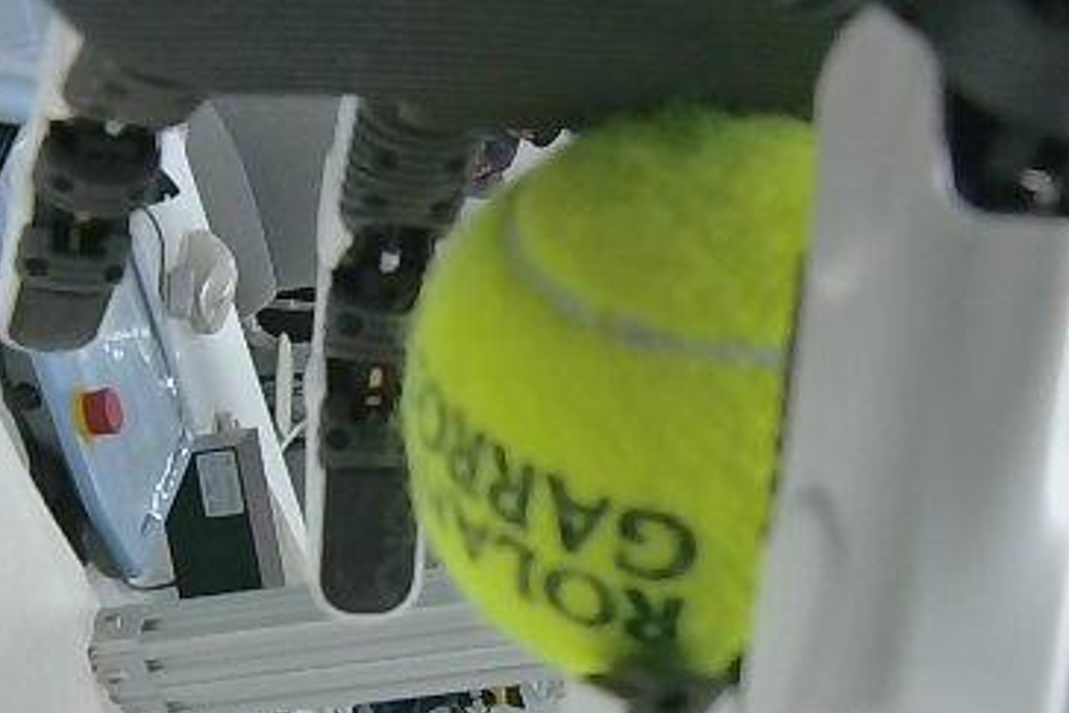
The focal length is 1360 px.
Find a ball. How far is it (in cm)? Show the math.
Pixel: (594, 388)
Edges: (555, 664), (632, 120)
Apparent span = sqrt((632 - 555)**2 + (664 - 120)**2) = 549 px
Real span ~ 4.5 cm
Depth = focal length * real span / apparent span = 1360 * 4.5 / 549 = 11.1 cm
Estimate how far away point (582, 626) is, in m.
0.112
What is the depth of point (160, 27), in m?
0.099
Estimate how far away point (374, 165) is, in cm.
18.5
